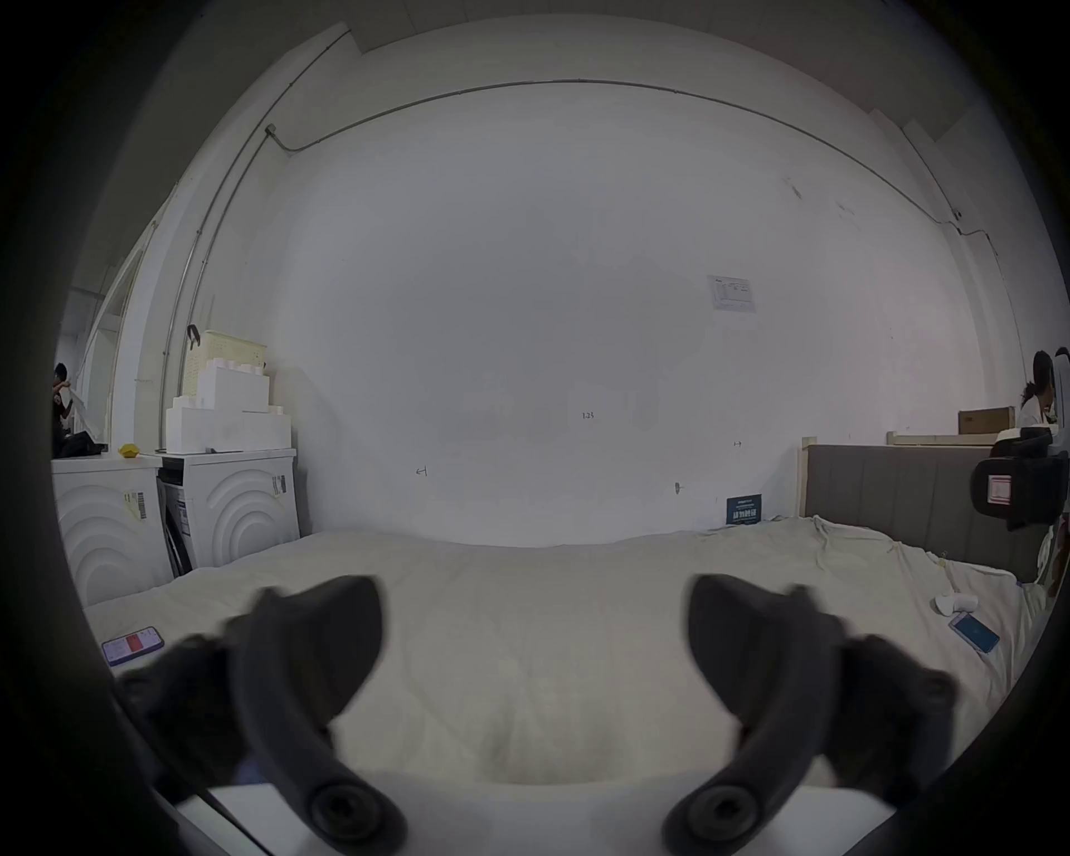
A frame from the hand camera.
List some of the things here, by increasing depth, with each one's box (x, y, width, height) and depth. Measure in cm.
white foam block: [240, 412, 51, 39]; 99.3 cm
dark blue box: [726, 494, 35, 31]; 108.7 cm

